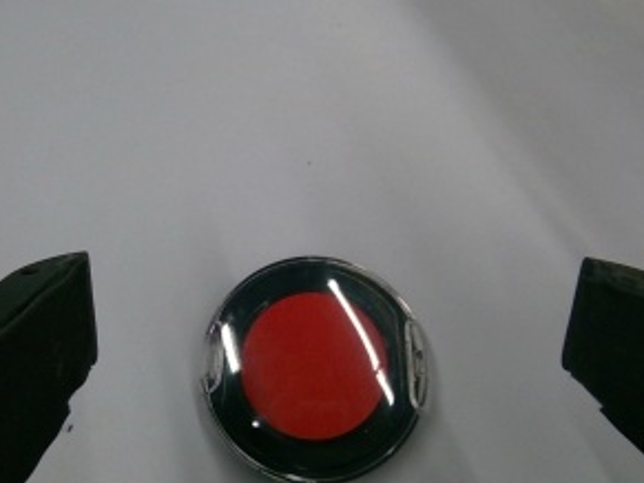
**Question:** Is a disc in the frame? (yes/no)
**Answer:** Yes.

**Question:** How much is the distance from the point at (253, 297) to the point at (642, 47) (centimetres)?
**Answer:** Measured point to point, the point at (253, 297) and the point at (642, 47) are 18.5 cm apart.

